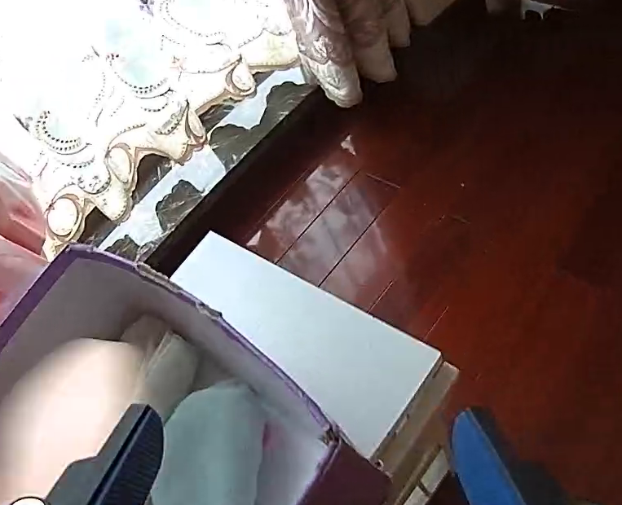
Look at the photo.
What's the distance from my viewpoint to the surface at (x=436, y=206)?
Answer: 43.1 in.
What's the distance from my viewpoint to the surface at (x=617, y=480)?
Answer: 27.1 in.
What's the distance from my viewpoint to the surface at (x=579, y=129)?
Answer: 44.8 in.
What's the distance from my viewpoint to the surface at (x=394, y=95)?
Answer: 53.0 in.
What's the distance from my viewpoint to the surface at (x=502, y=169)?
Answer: 43.9 in.
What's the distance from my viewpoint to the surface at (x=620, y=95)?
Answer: 46.5 in.
